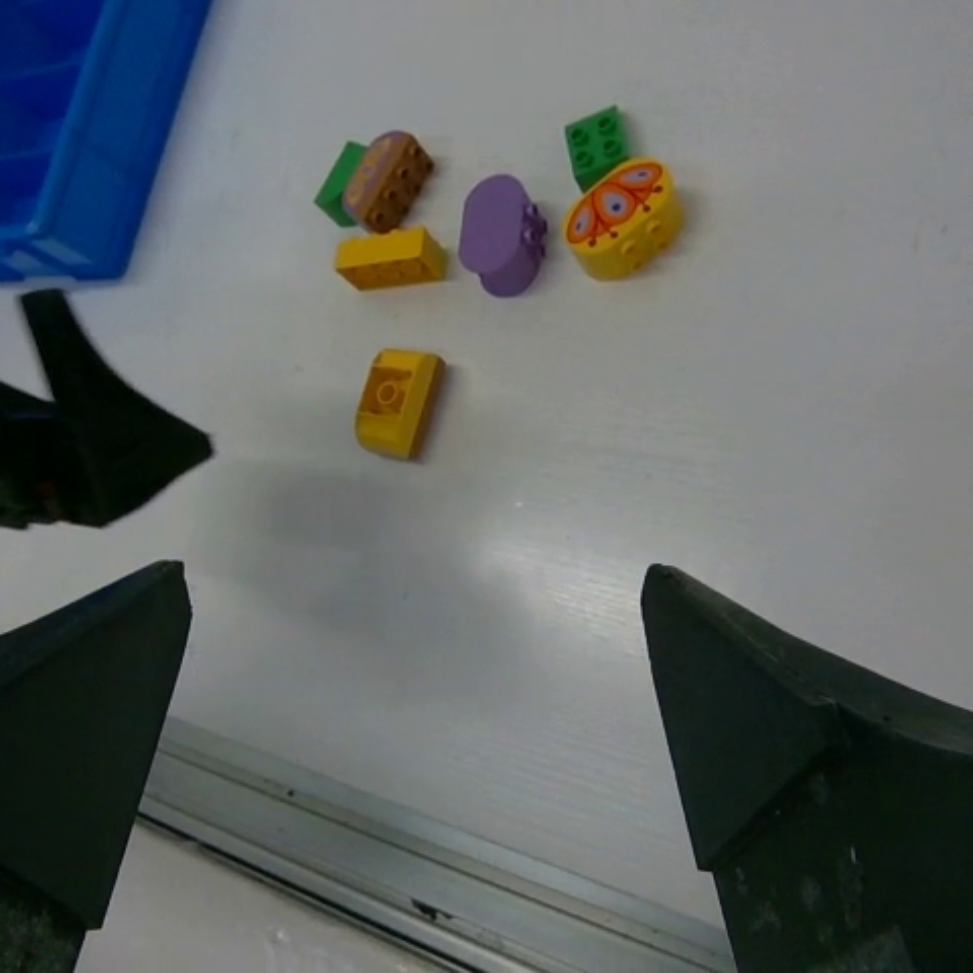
Is the gripper going to be short of the brown lego near (388,181) even after moving 69 centimetres in the direction it points? Return a boolean.
=> false
Would the hand remain short of the yellow lego near (625,217) following a 50 centimetres forward move along its axis? Return a boolean.
=> false
Straight-line distance, gripper fingertips to the yellow block near (396,258), in cm?
=> 36.5 centimetres
